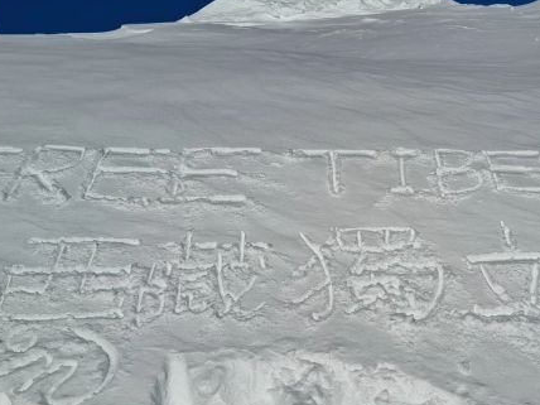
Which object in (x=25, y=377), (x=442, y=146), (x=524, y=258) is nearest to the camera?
(x=25, y=377)

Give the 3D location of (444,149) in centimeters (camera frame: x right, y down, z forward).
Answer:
(115, -35, 510)

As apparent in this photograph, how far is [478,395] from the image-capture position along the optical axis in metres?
3.07

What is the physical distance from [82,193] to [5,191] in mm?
436

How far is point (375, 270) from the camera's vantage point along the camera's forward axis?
3896mm

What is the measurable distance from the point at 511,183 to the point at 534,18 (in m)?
6.74

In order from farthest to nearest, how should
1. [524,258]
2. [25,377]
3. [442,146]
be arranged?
[442,146], [524,258], [25,377]

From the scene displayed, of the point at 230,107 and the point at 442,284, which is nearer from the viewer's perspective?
the point at 442,284

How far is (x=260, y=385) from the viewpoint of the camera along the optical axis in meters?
3.21

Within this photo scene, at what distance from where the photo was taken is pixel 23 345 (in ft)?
11.5

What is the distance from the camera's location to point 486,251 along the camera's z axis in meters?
4.01

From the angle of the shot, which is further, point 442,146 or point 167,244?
point 442,146

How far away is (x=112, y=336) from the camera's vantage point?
352cm

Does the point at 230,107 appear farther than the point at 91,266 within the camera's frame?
Yes

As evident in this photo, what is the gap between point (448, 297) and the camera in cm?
367

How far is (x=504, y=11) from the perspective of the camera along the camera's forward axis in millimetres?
11736

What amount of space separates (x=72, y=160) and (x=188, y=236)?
3.93ft

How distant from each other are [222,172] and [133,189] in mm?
543

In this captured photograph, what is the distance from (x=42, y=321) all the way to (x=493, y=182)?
2670 mm

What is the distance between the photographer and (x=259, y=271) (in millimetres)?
3925

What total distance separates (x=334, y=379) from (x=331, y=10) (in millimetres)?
14942

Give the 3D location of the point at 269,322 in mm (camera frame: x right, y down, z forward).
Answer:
(0, 542, 3553)

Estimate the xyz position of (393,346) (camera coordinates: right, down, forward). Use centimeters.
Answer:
(53, 62, 335)
